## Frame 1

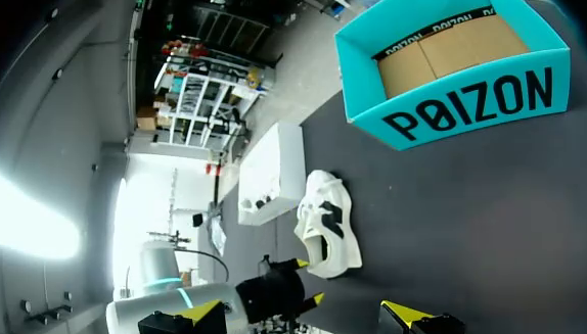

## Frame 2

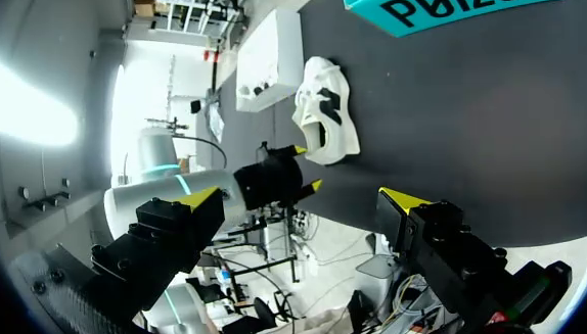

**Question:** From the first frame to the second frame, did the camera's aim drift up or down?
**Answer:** down

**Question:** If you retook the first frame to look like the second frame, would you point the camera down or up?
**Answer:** down

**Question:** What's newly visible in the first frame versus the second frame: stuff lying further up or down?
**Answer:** up

